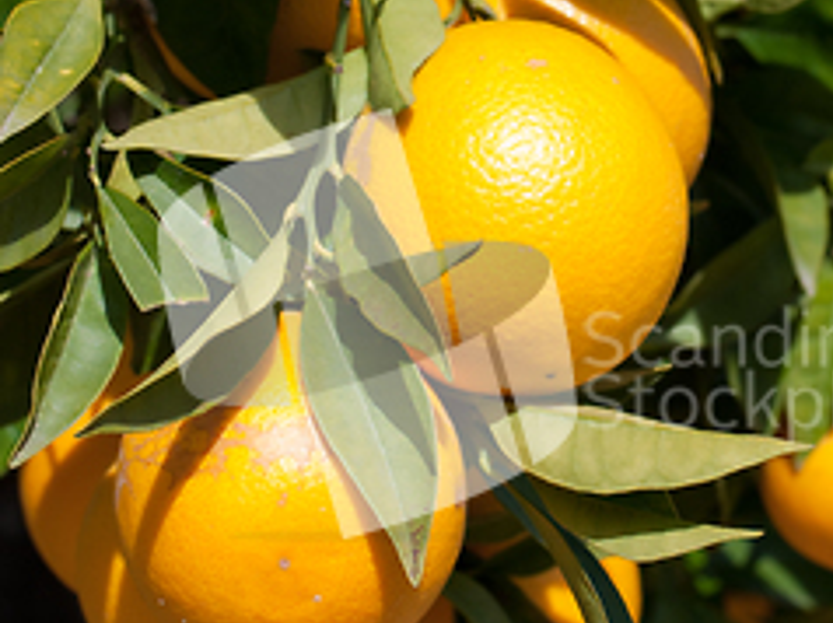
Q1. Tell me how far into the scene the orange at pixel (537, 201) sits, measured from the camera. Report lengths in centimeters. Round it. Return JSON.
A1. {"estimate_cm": 33}

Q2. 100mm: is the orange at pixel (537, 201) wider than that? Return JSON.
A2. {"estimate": false}

